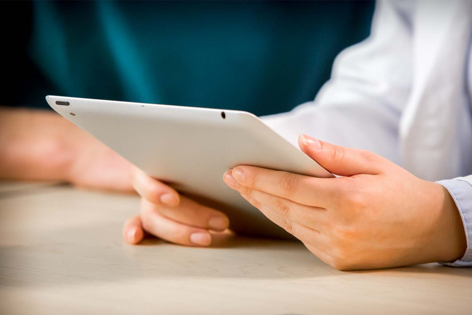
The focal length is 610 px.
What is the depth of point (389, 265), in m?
0.525
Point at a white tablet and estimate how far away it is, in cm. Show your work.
Pixel: (192, 149)
Edge pixels: (45, 97), (331, 175)
Apparent size = sqrt((331 - 45)^2 + (175 - 97)^2) = 296 px
Actual size ≈ 24.5 cm
Distance = focal length * actual size / apparent size = 610 * 24.5 / 296 = 50.5 cm
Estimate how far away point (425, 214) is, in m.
0.514
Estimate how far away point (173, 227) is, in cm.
60.6
